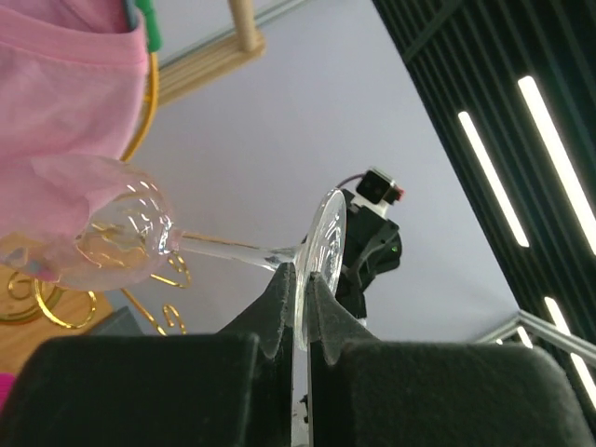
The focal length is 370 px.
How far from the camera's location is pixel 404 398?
0.030 meters

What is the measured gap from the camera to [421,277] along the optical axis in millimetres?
961

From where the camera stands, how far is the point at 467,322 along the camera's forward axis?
0.982m

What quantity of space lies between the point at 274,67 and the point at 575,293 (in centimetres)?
265.0

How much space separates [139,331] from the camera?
2.884 feet

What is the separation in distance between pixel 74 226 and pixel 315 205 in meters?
0.781

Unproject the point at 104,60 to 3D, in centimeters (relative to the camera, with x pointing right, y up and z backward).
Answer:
(-10.8, 9.0, -19.6)

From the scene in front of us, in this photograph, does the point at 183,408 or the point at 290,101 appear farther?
the point at 290,101

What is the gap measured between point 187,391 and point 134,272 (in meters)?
0.146

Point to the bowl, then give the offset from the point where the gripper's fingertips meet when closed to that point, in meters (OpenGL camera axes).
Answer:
(116, 233), offset (-0.081, 0.016, -0.009)

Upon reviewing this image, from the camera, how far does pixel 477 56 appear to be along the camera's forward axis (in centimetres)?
220.1

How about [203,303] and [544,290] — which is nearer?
[203,303]

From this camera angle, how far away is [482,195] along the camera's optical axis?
2.903 metres

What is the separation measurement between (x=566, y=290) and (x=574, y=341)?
2.170 meters

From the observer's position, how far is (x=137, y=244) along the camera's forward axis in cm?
15.9

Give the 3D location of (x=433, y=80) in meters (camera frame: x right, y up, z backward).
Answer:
(0.982, 1.108, -2.735)

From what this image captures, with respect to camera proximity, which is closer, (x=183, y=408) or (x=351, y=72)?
(x=183, y=408)

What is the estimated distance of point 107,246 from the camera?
15.7 centimetres
